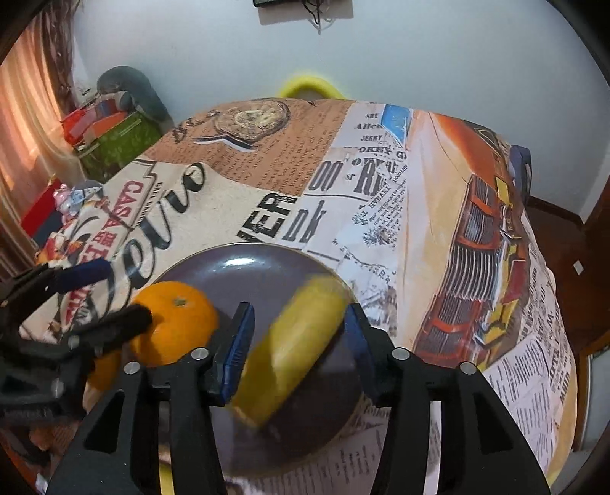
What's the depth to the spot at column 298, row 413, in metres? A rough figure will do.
0.12m
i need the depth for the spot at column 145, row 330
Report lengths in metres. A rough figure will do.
0.10m
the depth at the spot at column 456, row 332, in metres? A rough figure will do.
0.15m
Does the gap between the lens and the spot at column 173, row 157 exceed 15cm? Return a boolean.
True
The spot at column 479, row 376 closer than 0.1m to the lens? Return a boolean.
True
